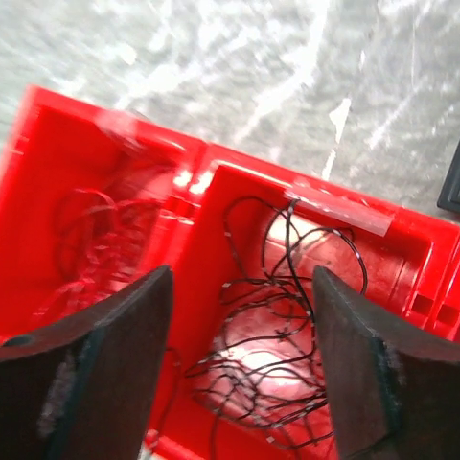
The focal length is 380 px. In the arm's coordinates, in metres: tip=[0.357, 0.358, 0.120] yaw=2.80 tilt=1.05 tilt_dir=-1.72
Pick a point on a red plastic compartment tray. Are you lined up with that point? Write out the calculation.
Red plastic compartment tray: pixel (411, 248)
Going straight down, the gripper lands at: (293, 278)
Gap right in the picture ≈ 0.066 m
Gap up in the picture ≈ 0.012 m
Picture right, in the arm's axes = (cos(yaw), sin(yaw)) = (cos(2.80), sin(2.80)) = (-0.942, 0.335)
Picture up, in the arm's axes = (-sin(yaw), cos(yaw)) = (-0.335, -0.942)
Move = gap right × picture right + gap up × picture up = 0.066 × (-0.942, 0.335) + 0.012 × (-0.335, -0.942) = (-0.066, 0.011) m
New position = tip + move = (0.357, 0.358) + (-0.066, 0.011) = (0.291, 0.369) m
Distance to move = √((-0.066)² + 0.011²) = 0.067 m
Lined up (within 0.02 m)? 0.067 ≥ 0.02, so no
